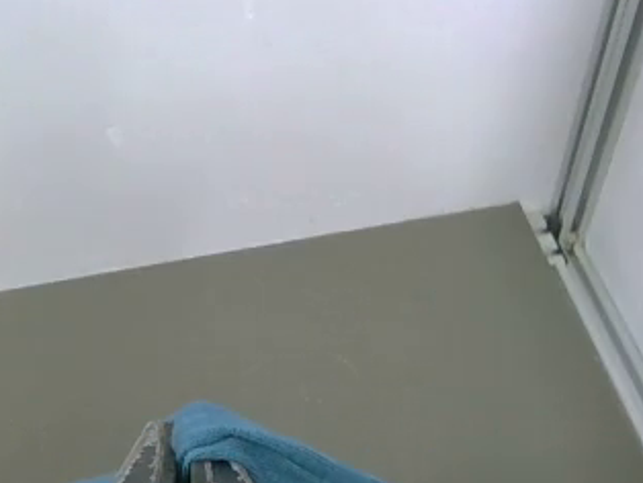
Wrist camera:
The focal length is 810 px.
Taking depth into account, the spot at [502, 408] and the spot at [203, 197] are 32.8 centimeters apart.
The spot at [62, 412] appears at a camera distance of 69.1 centimeters.
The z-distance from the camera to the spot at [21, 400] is 70.1 centimeters.
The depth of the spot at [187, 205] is 76.6 centimeters.
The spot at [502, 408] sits 68.8 centimeters from the camera.
